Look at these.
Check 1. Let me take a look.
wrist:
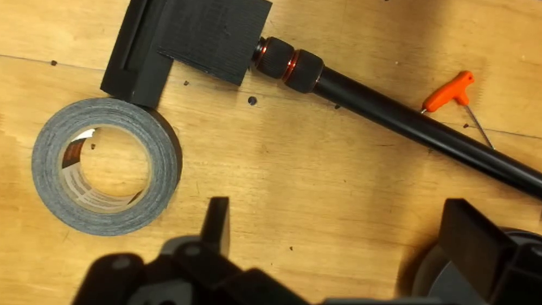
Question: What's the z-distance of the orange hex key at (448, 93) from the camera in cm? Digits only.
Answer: 42.1

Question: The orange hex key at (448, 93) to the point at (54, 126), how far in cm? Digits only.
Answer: 38.4

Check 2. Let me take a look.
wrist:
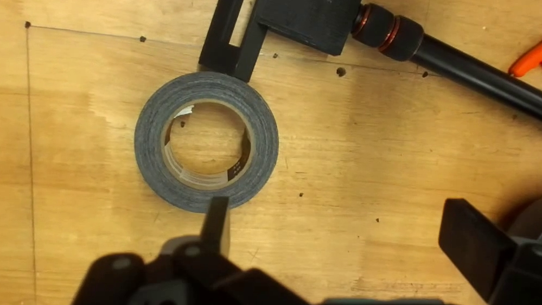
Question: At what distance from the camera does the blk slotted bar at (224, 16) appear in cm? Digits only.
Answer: 34.4

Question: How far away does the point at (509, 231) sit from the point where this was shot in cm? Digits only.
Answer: 43.6

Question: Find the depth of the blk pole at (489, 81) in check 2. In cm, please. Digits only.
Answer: 38.2

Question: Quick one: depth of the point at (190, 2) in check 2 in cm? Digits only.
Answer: 37.4

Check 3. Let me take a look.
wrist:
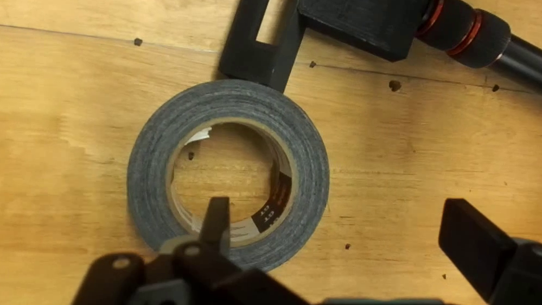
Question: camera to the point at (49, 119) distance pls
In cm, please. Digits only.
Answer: 26.9

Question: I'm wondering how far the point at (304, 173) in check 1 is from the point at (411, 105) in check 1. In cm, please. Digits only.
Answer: 13.6

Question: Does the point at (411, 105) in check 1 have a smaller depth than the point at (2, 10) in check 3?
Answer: no

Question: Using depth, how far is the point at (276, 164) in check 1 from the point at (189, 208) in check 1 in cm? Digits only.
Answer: 10.3

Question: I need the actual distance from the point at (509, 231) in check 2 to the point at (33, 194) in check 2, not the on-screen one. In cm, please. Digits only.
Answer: 49.5

